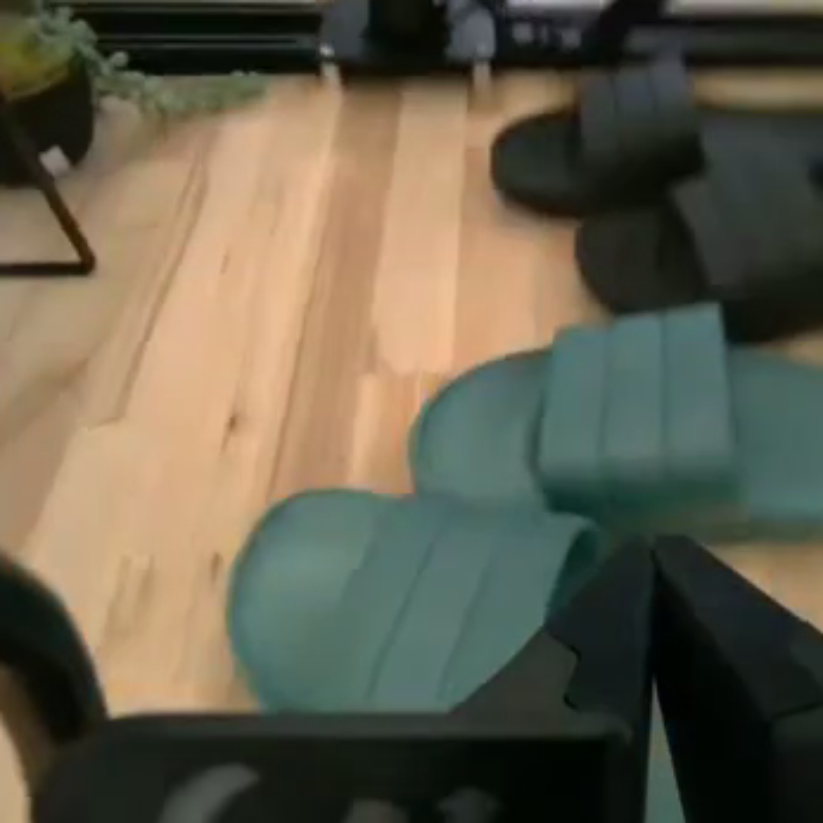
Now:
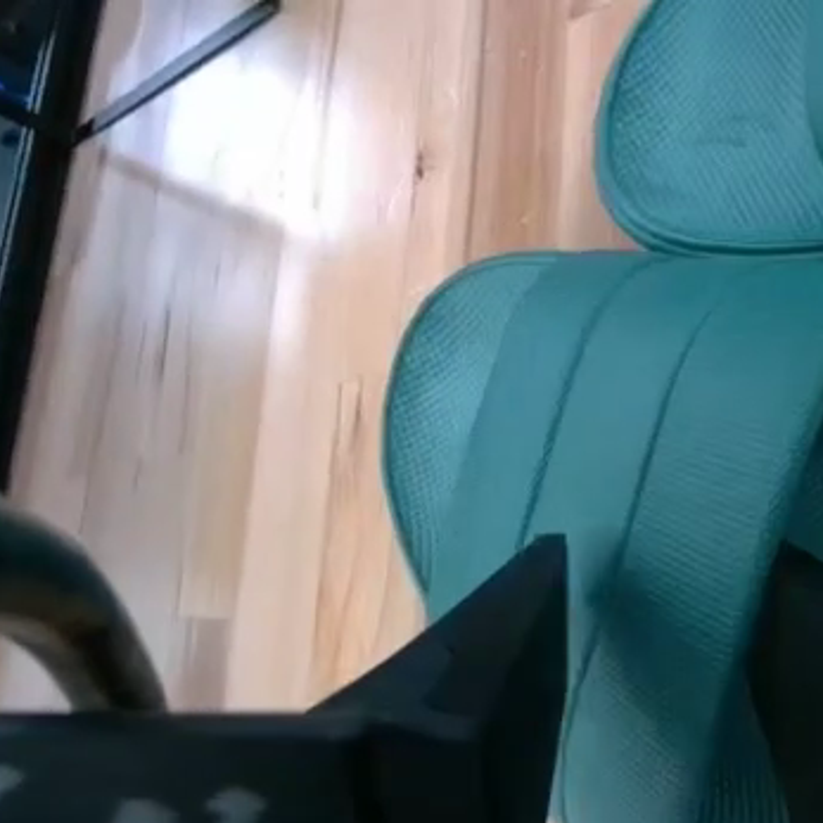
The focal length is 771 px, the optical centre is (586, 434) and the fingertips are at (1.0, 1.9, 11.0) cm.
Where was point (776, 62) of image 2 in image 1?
[507, 432]
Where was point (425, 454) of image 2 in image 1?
[274, 606]
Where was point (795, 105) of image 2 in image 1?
[519, 454]
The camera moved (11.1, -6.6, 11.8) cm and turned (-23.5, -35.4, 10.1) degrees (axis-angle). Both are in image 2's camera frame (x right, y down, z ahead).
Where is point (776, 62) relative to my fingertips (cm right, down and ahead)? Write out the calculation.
In image 1: (507, 432)
Lens distortion: small
With the camera's turn undone = (507, 432) rotated by (23.5, 35.4, -10.1) degrees = (1013, 27)
Parallax in x = 1013 - 776 = 237 px
Pixels from centre = 1013 - 586 = 427 px
Depth = (focal length · move right - pixels from centre · move ahead) / parallax = (771 · 11.1 - 427 · 11.8) / 237 = (8558.1 - 5038.6) / 237 = 3519.5 / 237 = 14.9 cm
Right of the camera = (x - centre x) · depth / focal length = (776 - 586) · 14.9 / 771 = 3.7 cm
Down from the camera = (y - centre y) · depth / focal length = (62 - 434) · 14.9 / 771 = -7.2 cm
From the fingertips = (right, down, depth) - fingertips = (3.7, -7.2, 14.9) - (1.0, 1.9, 11.0) = (2.7, -9.1, 3.9) cm
Between the fingers? no
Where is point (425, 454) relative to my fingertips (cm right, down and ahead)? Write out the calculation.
In image 1: (274, 606)
Lens distortion: small
With the camera's turn undone = (274, 606) rotated by (23.5, 35.4, -10.1) degrees = (779, 283)
Parallax in x = 779 - 425 = 354 px
Pixels from centre = 779 - 586 = 193 px
Depth = (focal length · move right - pixels from centre · move ahead) / parallax = (771 · 11.1 - 193 · 11.8) / 354 = (8558.1 - 2277.4) / 354 = 6280.7 / 354 = 17.7 cm
Right of the camera = (x - centre x) · depth / focal length = (425 - 586) · 17.7 / 771 = -3.7 cm
Down from the camera = (y - centre y) · depth / focal length = (454 - 434) · 17.7 / 771 = 0.5 cm
From the fingertips = (right, down, depth) - fingertips = (-3.7, 0.5, 17.7) - (1.0, 1.9, 11.0) = (-4.7, -1.4, 6.7) cm
Between the fingers? no
